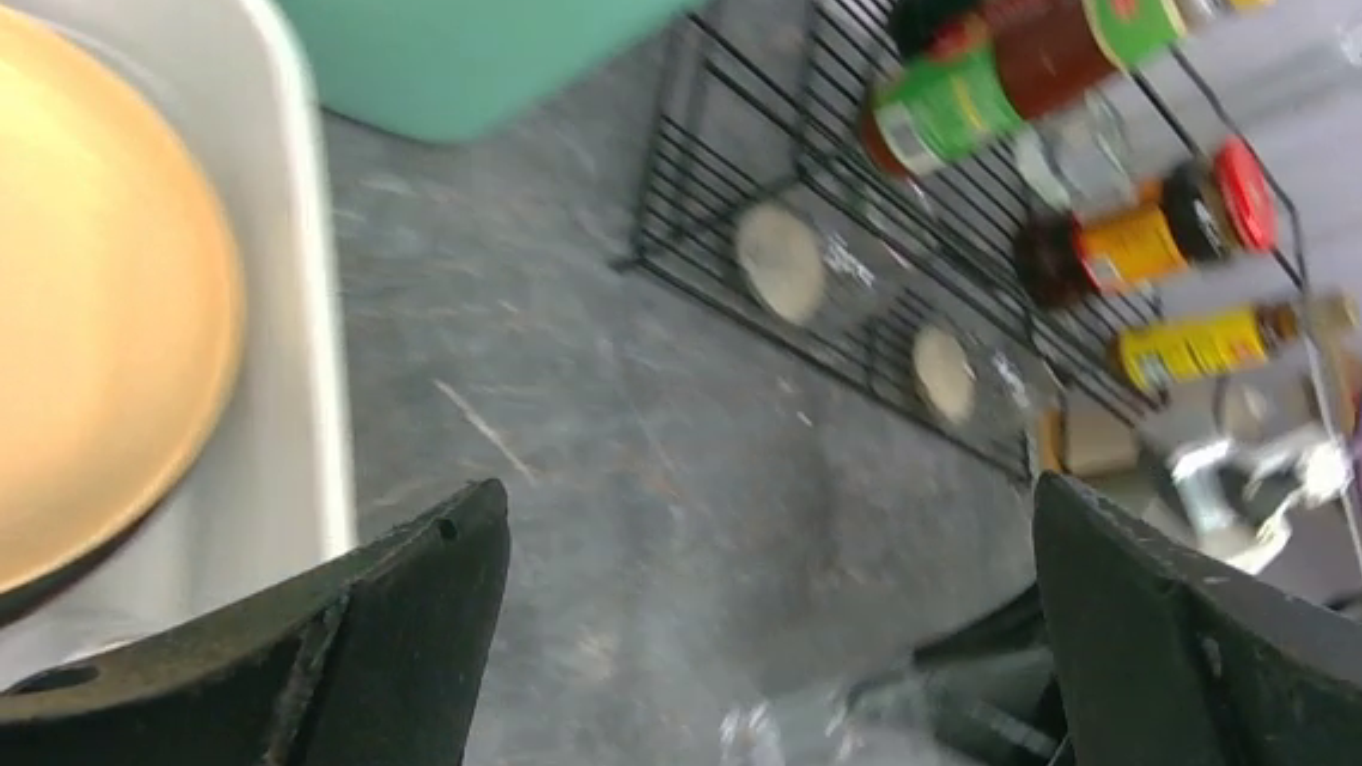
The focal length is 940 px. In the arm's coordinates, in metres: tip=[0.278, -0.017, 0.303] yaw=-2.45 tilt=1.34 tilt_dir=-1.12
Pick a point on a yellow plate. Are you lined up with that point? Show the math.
Yellow plate: at (120, 257)
Where the gripper would land if it went straight down: (215, 628)
Offset right in the picture: about -0.061 m
Offset up in the picture: about 0.121 m
Picture right, in the arm's axes = (cos(yaw), sin(yaw)) = (cos(-2.45), sin(-2.45)) = (-0.770, -0.638)
Picture up, in the arm's axes = (-sin(yaw), cos(yaw)) = (0.638, -0.770)
Move = offset right * picture right + offset up * picture up = -0.061 * (-0.770, -0.638) + 0.121 * (0.638, -0.770) = (0.124, -0.054) m
New position = tip + move = (0.278, -0.017) + (0.124, -0.054) = (0.402, -0.071) m
Length of the move = sqrt(0.124^2 + (-0.054)^2) = 0.135 m
Lined up (within 0.02 m)? 0.135 >= 0.02, so no
